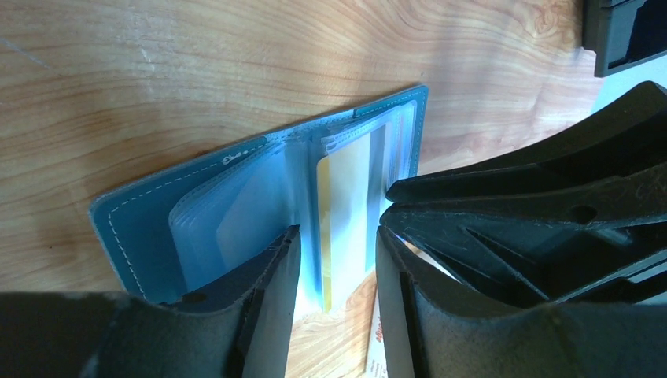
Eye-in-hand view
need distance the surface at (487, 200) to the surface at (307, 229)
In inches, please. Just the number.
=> 3.1
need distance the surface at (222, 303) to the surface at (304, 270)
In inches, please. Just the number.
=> 4.0
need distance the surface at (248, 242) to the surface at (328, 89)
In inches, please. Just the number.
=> 2.7
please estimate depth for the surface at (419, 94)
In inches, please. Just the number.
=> 7.1
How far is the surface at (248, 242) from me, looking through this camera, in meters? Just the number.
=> 0.132
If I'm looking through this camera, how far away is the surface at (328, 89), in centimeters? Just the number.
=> 13.7
